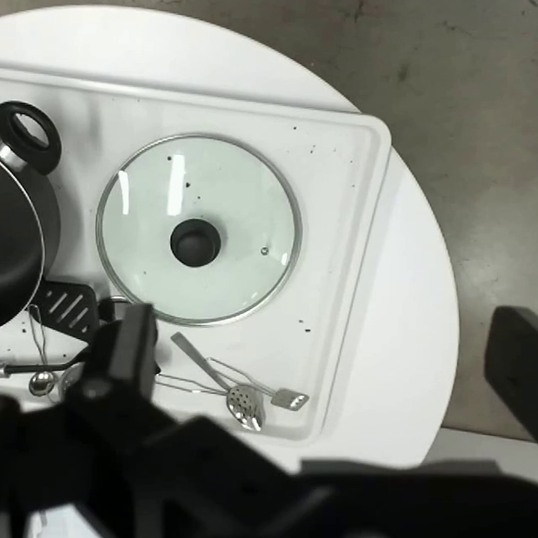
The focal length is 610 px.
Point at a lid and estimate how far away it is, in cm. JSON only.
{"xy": [196, 226], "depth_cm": 70.7}
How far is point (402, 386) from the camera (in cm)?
80.0
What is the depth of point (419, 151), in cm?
140.7
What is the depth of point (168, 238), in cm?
75.4
